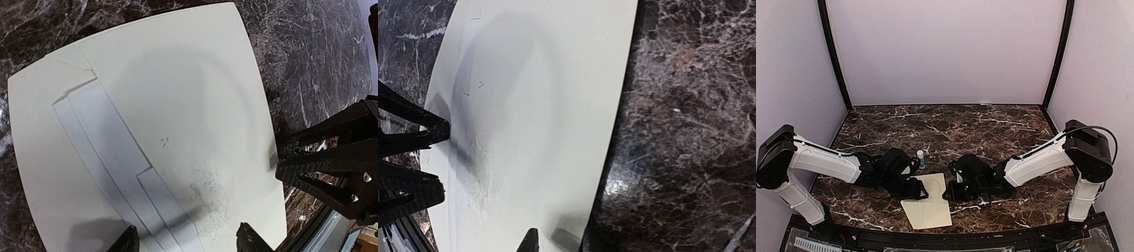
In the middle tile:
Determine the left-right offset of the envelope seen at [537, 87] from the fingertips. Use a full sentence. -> The lateral move that lines the hand up with the envelope seen at [537, 87] is 1.0cm to the left.
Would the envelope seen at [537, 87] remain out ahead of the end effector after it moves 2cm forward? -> yep
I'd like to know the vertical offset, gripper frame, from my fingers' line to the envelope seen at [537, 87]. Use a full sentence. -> Looking through the wrist camera, the vertical separation between the gripper's forward line and the envelope seen at [537, 87] is 5.2cm up.
